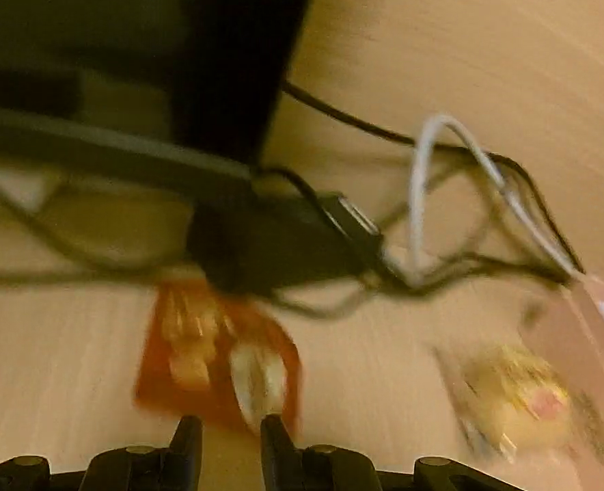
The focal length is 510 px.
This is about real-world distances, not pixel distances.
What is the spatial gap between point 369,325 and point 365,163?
0.114 meters

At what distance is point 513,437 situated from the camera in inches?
10.06

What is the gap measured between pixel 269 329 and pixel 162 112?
124 mm

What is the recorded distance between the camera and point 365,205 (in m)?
0.372

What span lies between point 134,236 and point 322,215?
11.4cm

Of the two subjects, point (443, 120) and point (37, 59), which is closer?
point (37, 59)

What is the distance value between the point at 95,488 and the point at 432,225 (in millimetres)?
343

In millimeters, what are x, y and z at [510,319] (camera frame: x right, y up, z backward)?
(164, -53, -376)

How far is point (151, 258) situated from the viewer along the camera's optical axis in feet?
0.919

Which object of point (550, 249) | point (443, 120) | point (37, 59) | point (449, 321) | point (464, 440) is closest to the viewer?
point (37, 59)

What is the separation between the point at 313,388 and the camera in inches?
10.04

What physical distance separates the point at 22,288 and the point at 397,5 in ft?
0.889

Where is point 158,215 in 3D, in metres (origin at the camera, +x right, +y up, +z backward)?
(-0.090, 0.020, -0.317)

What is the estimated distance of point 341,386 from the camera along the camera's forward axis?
262mm

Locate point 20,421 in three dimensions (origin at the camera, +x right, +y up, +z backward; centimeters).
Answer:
(-11.6, -7.1, -18.1)

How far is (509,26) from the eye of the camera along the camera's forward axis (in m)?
0.297

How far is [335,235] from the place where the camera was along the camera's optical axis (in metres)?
0.311

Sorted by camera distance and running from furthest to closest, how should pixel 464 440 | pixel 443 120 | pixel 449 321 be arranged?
pixel 449 321
pixel 443 120
pixel 464 440

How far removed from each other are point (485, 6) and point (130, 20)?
23.4 cm

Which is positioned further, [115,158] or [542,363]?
[542,363]

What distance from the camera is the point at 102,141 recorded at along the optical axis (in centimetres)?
17.2

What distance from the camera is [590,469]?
0.871ft

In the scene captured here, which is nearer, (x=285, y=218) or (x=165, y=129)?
(x=165, y=129)
